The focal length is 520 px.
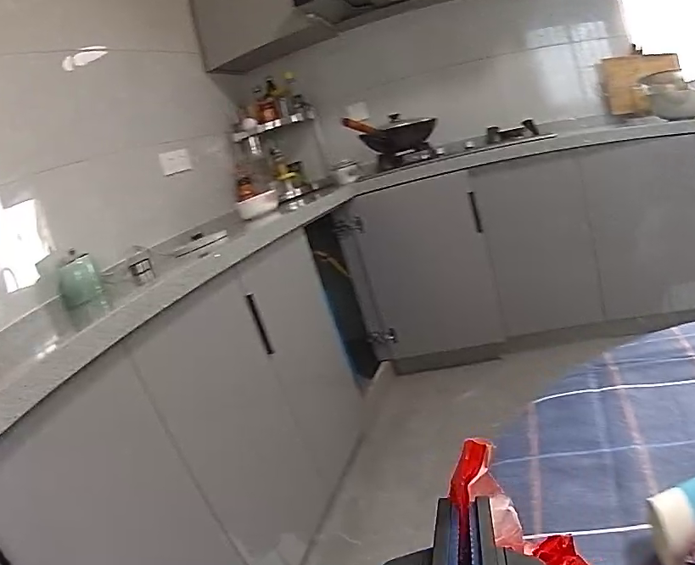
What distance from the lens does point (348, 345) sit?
1.97 metres

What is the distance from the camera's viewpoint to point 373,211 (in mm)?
1899

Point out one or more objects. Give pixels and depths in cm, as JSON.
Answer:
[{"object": "paper cup", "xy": [692, 497], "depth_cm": 23.2}]

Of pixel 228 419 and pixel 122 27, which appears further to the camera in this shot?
pixel 122 27

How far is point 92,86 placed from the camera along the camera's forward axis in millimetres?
1538

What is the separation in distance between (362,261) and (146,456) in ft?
4.25

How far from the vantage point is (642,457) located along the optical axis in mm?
345

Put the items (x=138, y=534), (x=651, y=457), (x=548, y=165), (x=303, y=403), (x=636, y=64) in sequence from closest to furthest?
(x=651, y=457) → (x=138, y=534) → (x=303, y=403) → (x=548, y=165) → (x=636, y=64)

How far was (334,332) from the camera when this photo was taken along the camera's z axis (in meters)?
1.58

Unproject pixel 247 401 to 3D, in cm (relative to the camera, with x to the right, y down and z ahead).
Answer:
(-22.0, 24.7, 109.6)

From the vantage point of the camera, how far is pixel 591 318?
5.849ft

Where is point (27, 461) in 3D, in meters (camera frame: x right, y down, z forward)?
(-0.438, 0.203, 0.573)

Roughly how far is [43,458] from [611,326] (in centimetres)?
182.0

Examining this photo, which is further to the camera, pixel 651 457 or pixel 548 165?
pixel 548 165

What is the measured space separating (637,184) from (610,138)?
186mm

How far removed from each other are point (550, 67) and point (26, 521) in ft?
7.67

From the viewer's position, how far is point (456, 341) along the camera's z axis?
1.96 meters

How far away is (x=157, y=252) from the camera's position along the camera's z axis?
1.67 m
